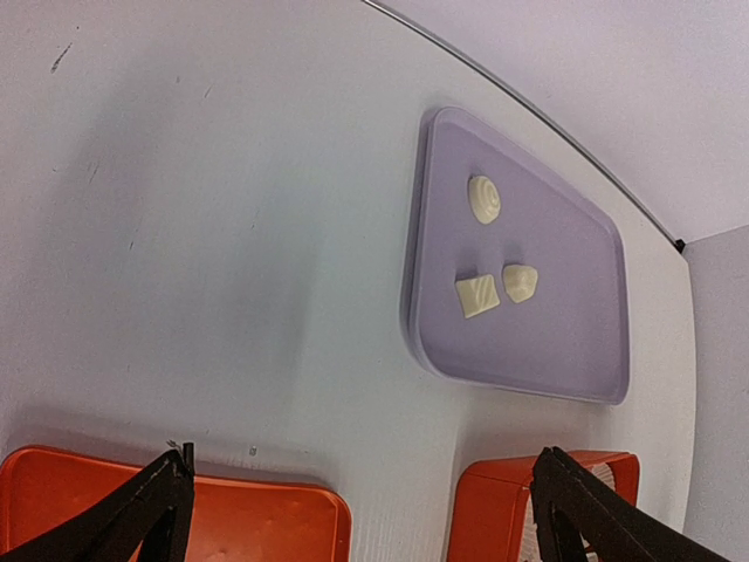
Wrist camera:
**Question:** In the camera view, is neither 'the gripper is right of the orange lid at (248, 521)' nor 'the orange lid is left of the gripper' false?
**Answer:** Yes.

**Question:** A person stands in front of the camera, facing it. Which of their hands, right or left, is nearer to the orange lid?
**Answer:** Right.

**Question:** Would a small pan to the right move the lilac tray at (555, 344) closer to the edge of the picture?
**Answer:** No.

